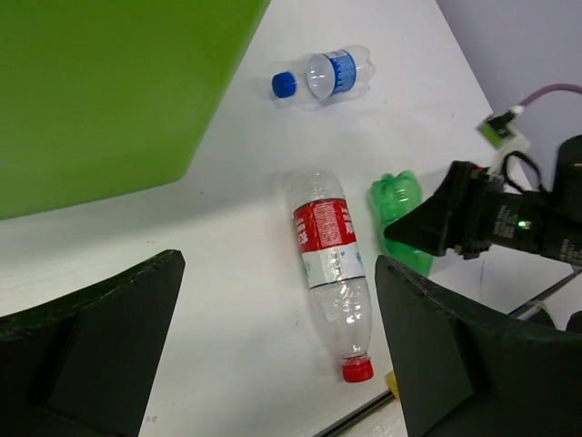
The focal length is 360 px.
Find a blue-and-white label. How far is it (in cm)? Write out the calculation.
Position in the image: (342, 61)
Edges: (338, 51), (346, 90)
Size in the image = √((346 − 338)² + (90 − 51)²) = 40 px
True size ≈ 5.1 cm
Depth = focal length × true size / size in the image = 360 × 5.1 / 40 = 45.9 cm
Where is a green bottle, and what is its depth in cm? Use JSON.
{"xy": [395, 195], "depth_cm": 44.6}
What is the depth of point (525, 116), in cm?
67.5
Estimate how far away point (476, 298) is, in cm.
51.5
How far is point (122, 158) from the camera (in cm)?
28.7
